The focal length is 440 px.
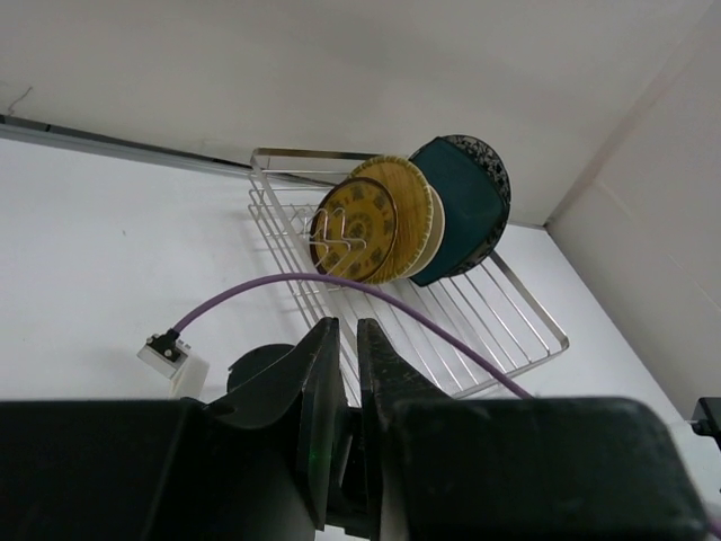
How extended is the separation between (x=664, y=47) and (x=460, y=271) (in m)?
0.604

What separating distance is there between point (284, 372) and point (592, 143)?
1010 millimetres

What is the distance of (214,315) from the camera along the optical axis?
20.04 inches

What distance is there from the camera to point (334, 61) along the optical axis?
64.7cm

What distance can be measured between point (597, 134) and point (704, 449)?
2.625ft

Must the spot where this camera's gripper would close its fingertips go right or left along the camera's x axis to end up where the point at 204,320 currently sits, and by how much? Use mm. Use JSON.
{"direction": "left", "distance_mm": 175}

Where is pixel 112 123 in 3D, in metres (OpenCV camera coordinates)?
(-0.362, -0.221, 0.628)

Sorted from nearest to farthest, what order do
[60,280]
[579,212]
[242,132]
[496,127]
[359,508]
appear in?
[359,508] < [60,280] < [242,132] < [496,127] < [579,212]

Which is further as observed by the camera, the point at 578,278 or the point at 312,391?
the point at 578,278

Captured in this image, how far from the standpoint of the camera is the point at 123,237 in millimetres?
529

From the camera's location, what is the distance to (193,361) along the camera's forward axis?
36.0 centimetres

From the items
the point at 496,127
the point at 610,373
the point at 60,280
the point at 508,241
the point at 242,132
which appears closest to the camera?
the point at 60,280

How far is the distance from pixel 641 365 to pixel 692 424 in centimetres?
61.2

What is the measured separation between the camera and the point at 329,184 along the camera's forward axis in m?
0.790

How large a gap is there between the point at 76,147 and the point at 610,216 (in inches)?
38.84

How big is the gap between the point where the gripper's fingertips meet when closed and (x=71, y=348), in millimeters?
385

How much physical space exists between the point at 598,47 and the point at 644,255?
40.1cm

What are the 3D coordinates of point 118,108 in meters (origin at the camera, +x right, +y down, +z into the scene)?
(-0.346, -0.237, 0.616)

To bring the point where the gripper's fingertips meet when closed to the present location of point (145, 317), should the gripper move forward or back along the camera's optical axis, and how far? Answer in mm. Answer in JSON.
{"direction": "forward", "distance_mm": 322}

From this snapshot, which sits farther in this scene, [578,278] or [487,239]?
[578,278]

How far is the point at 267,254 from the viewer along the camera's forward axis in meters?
0.610

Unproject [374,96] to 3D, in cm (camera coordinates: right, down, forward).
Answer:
(1.8, -29.0, 70.7)

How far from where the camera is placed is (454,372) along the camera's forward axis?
0.604m

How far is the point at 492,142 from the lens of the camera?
846 millimetres

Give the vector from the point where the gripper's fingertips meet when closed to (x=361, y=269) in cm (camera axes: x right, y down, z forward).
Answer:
(0.3, -2.5, 42.7)

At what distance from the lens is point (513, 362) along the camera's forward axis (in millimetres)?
662
